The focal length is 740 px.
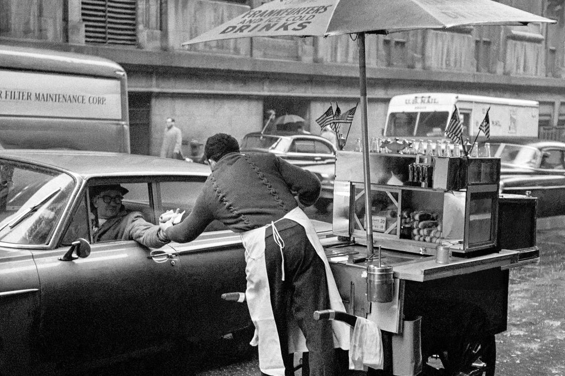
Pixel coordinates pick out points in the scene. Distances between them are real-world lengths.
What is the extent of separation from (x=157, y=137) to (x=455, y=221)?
15.1 meters

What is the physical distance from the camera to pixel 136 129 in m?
18.8

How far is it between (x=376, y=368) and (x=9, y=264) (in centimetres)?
210

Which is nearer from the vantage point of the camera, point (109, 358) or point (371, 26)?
point (371, 26)

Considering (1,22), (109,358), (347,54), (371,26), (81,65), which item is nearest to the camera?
(371,26)

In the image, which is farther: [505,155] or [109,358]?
[505,155]

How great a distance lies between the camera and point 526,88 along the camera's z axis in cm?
3041

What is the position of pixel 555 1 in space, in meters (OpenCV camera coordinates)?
(11.63, -7.98, 31.40)

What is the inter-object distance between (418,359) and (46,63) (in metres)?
8.95

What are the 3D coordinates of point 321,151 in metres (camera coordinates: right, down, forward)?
(0.82, -0.76, 15.41)

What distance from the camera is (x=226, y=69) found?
779 inches

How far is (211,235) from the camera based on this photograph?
5.29 m

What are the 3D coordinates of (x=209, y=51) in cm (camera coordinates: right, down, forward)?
(-195, -365, 1963)

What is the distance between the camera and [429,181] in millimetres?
4236

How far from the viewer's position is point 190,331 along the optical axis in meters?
4.93

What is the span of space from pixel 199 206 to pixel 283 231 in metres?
0.48

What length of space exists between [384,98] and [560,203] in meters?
12.0

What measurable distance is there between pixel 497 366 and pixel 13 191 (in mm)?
3773

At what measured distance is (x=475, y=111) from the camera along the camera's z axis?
1829 cm

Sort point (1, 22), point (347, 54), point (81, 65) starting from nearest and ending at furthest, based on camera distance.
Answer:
point (81, 65), point (1, 22), point (347, 54)

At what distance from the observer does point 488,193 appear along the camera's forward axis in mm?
4368

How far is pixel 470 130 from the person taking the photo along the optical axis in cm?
1832

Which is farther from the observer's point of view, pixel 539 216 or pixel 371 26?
pixel 539 216
